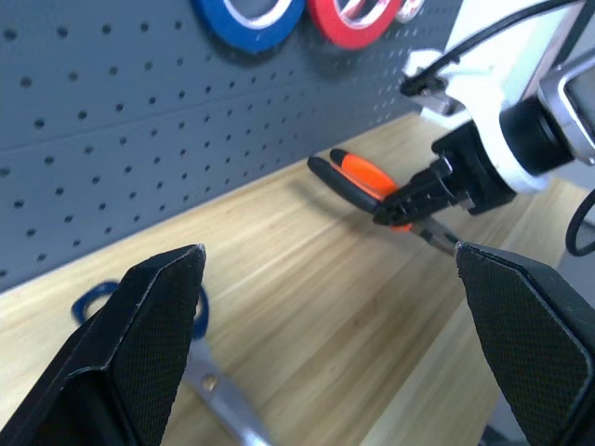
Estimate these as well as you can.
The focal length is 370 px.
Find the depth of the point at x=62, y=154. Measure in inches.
9.7 inches
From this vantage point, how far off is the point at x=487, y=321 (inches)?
3.5 inches
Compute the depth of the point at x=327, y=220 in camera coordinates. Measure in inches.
14.6 inches
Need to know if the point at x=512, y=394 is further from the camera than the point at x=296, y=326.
no
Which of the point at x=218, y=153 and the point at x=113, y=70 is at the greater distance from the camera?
the point at x=218, y=153
